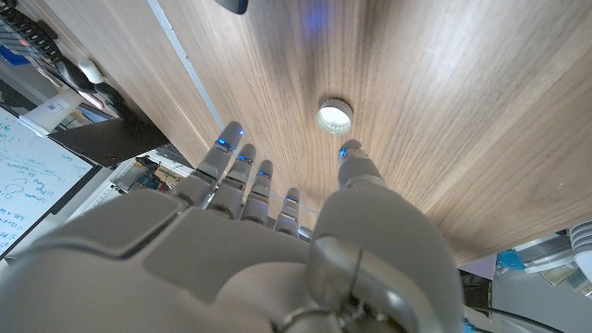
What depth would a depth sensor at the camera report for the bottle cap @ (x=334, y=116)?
21.7cm

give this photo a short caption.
a robot hand reaches across a wooden tabletop in a busy workspace.

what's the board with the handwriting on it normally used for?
writing notes and ideas

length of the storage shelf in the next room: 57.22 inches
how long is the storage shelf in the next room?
the storage shelf in the next room is 57.22 inches long.

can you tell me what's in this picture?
a grey robot hand is reaching over a wood-grain table towards a small round whitish object, with a whiteboard and some clutter around the edges.

